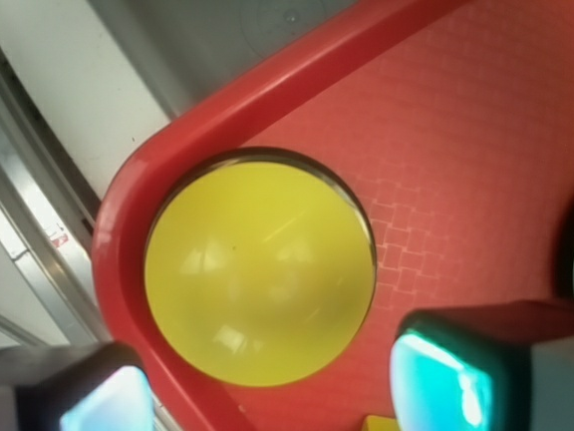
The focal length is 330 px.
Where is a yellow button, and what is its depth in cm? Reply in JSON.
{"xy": [261, 258], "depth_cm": 9.5}
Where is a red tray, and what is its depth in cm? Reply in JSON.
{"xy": [457, 112], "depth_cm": 12.8}
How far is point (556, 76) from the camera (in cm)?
12.7
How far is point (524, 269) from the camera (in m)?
0.13
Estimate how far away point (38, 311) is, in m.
0.14
